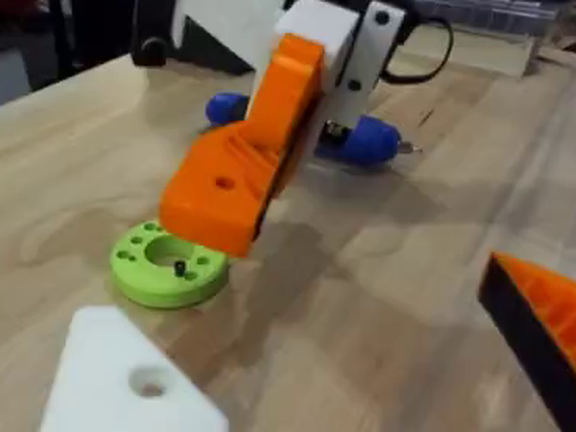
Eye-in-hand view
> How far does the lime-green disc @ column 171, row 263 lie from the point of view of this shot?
43.7 centimeters
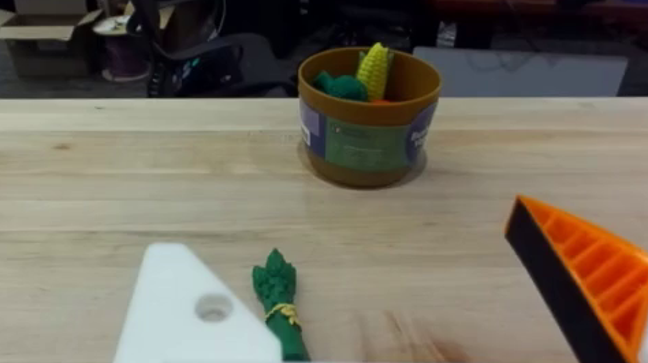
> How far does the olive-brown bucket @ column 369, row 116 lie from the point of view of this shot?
44.4 centimeters
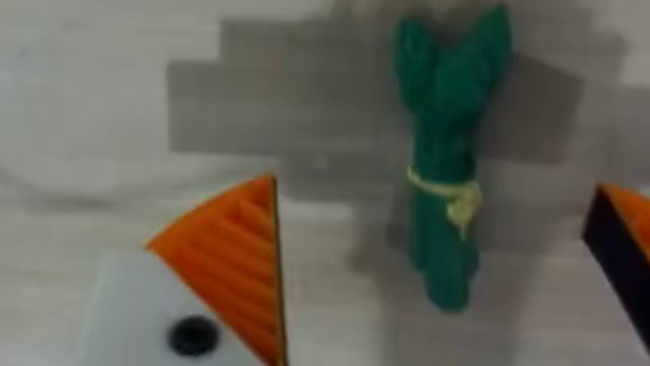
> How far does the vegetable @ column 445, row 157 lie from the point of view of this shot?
21.0 centimeters
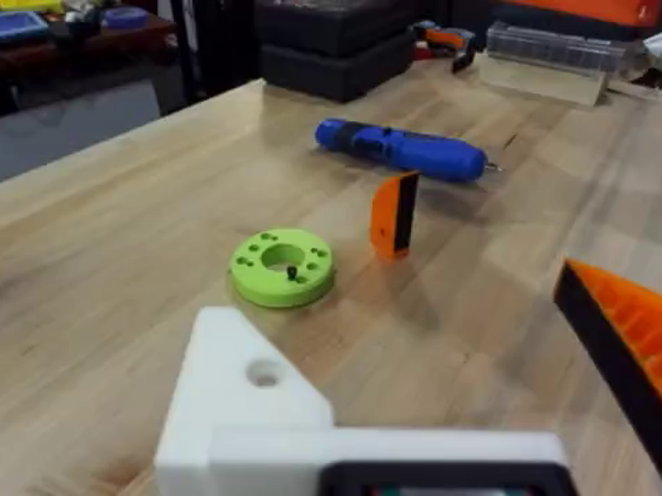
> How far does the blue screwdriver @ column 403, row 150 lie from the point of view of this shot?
56.9 centimeters
